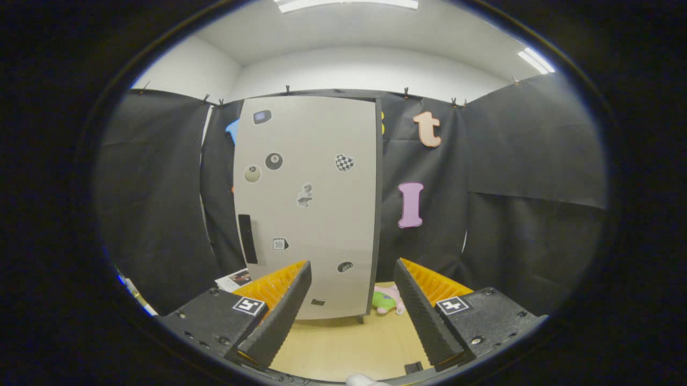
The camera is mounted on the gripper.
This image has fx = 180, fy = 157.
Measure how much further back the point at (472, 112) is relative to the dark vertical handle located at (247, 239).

The gap is 47 centimeters.

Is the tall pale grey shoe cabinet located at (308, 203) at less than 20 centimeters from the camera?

No.

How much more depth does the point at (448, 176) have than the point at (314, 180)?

Looks like 58 centimeters.

